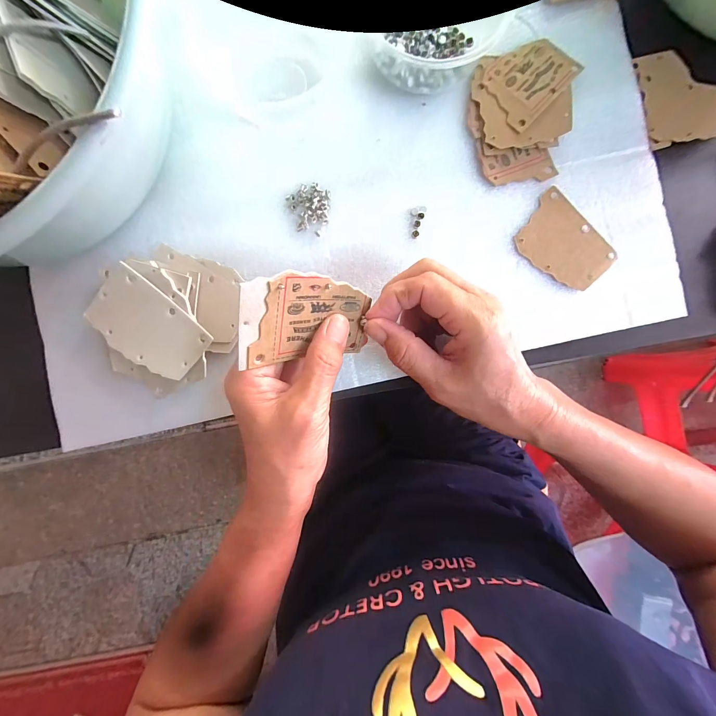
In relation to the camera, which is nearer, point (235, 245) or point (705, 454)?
point (235, 245)

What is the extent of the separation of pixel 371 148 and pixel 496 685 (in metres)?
0.355

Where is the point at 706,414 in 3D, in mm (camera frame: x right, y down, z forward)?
(1144, 185, 1035)

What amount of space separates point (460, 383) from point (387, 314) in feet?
0.202

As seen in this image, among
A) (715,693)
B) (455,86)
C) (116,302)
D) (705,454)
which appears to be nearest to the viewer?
(715,693)

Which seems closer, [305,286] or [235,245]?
[305,286]

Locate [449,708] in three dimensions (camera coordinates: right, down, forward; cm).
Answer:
(4.4, 17.0, 15.3)

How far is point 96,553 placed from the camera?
1.010m

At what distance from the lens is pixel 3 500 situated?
1.052m

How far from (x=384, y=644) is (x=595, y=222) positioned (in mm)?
339

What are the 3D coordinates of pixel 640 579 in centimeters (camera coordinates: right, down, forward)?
(42.7, 33.5, 47.7)

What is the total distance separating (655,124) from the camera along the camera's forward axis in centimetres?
26.6

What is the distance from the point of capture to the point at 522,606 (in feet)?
0.626

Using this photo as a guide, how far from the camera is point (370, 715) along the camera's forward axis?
153 mm

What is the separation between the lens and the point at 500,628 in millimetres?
180

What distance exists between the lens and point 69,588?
100.6cm

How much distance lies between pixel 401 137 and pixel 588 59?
164mm

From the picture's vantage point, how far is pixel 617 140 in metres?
0.259

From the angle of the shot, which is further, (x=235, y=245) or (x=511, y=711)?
(x=235, y=245)

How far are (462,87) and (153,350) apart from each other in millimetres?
319

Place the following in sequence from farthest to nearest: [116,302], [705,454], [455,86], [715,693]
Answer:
[705,454] → [455,86] → [116,302] → [715,693]

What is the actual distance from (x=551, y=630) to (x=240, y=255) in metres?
0.319

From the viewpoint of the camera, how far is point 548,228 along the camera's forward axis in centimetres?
25.5
